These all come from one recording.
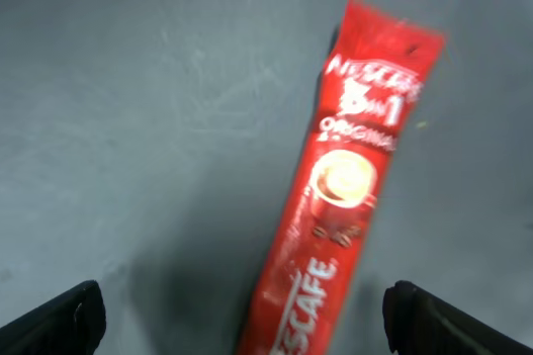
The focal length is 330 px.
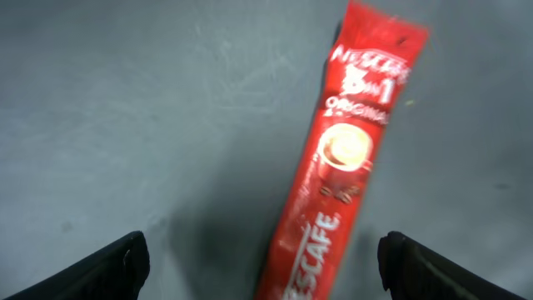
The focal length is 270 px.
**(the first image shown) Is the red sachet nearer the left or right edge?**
right

